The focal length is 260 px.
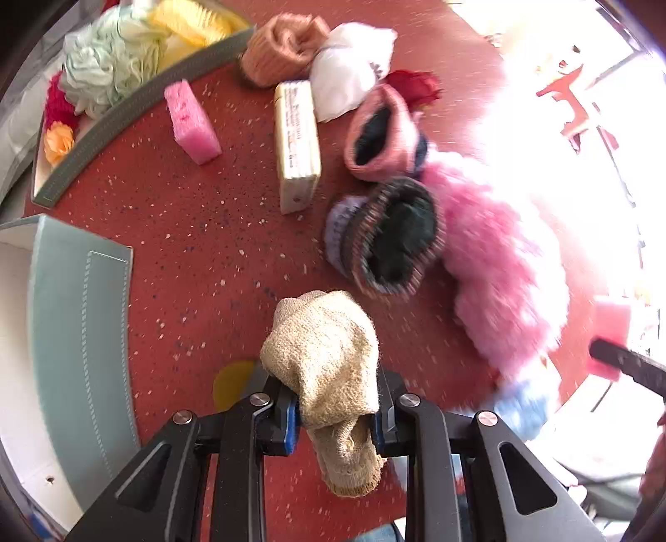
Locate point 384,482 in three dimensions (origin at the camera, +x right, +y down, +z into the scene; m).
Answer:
(0.029, 0.116, 0.117)

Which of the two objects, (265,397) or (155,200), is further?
(155,200)

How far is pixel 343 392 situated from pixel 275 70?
18.8 centimetres

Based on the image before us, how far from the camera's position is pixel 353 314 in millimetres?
87

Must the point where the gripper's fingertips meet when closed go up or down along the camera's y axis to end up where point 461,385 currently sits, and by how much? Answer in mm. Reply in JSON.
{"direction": "down", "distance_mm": 23}

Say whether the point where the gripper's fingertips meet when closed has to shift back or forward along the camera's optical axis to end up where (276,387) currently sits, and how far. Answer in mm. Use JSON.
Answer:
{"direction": "back", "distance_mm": 48}

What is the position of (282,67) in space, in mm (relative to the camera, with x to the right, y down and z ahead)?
(-36, -148, 125)

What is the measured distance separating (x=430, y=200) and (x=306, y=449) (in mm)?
134

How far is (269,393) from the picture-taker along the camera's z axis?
80 mm

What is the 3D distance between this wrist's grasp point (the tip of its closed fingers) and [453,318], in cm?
6.8

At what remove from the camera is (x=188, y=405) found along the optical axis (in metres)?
0.10

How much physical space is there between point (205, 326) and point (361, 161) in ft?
0.36

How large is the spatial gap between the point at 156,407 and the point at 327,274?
0.12 meters

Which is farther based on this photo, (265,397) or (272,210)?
(272,210)

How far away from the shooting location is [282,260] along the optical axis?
11.9 cm

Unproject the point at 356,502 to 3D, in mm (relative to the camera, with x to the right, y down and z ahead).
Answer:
(13, 129, 112)

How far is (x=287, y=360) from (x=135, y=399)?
0.10 m

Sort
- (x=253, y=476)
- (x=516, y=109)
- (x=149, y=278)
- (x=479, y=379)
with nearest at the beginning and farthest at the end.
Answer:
(x=253, y=476) → (x=149, y=278) → (x=479, y=379) → (x=516, y=109)

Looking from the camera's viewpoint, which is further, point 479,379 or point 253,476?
point 479,379

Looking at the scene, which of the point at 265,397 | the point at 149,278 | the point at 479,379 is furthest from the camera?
the point at 479,379

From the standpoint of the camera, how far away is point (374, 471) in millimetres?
74

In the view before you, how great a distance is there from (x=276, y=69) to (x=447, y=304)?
18.5 centimetres

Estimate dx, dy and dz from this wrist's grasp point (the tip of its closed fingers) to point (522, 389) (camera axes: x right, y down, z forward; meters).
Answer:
(0.129, 0.037, 0.001)

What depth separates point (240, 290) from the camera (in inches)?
4.47

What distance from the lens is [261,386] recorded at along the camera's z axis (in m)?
0.08

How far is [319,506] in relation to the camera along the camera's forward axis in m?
0.11

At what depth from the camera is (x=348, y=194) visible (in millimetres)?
127
